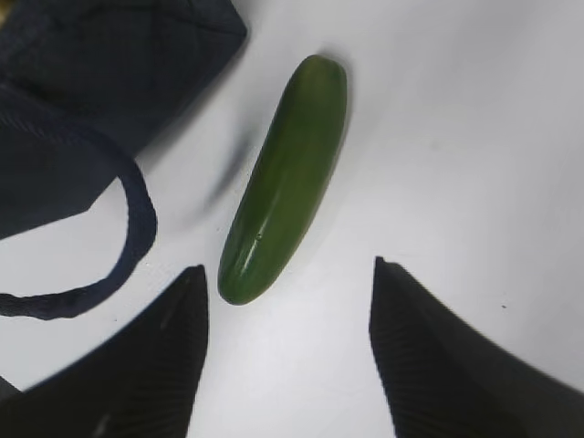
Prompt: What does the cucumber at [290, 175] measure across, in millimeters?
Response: 47 millimeters.

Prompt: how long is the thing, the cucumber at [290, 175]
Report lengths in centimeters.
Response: 16.5 centimeters.

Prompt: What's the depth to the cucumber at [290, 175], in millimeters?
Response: 271 millimeters.

